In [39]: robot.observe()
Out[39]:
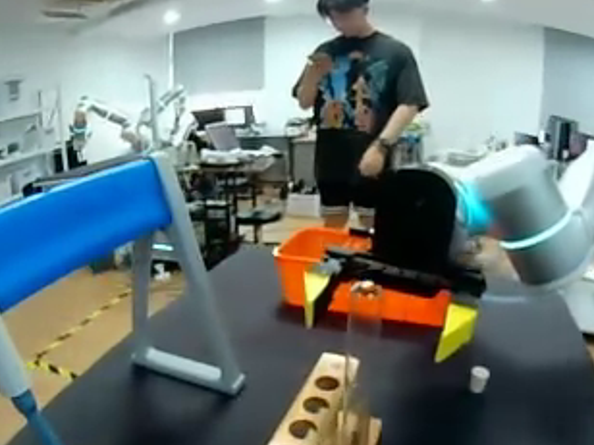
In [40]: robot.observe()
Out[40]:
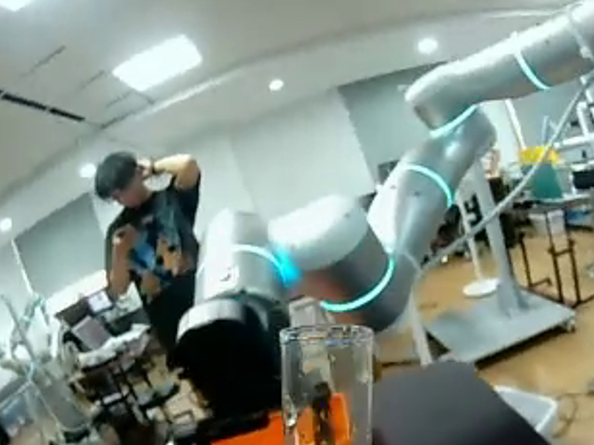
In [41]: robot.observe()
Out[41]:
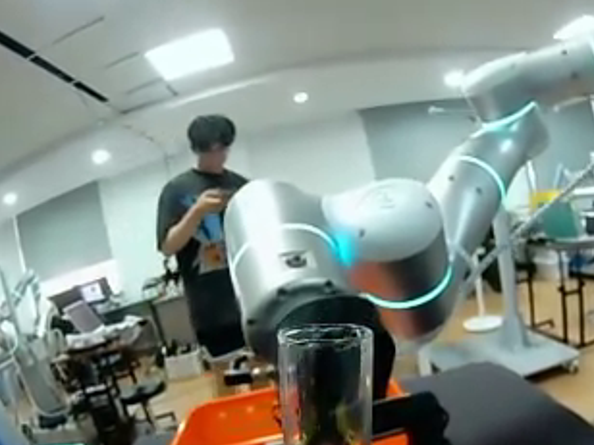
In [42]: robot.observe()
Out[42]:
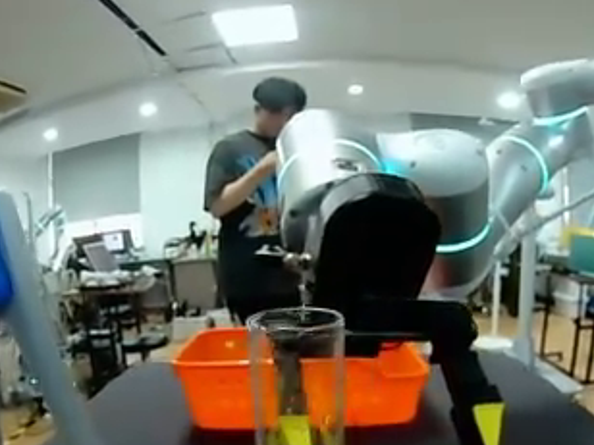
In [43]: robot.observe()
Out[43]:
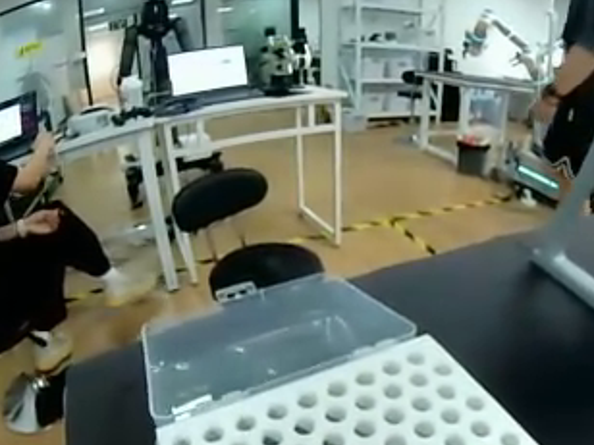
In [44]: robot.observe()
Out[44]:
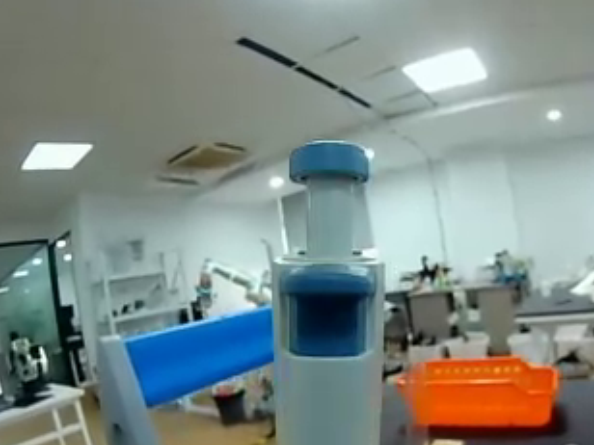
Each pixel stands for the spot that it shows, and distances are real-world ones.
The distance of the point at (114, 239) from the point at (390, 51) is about twelve feet.
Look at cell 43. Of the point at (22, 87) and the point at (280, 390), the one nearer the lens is the point at (280, 390).
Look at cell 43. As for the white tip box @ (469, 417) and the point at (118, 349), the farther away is the point at (118, 349).
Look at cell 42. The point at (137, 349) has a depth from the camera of seven feet.
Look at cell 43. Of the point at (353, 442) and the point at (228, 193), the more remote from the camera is the point at (228, 193).
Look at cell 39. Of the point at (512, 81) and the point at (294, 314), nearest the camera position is the point at (294, 314).
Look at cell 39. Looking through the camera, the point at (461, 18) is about fifteen feet away.
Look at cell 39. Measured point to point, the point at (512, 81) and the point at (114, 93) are seventeen feet apart.
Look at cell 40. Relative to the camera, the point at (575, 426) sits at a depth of four feet.
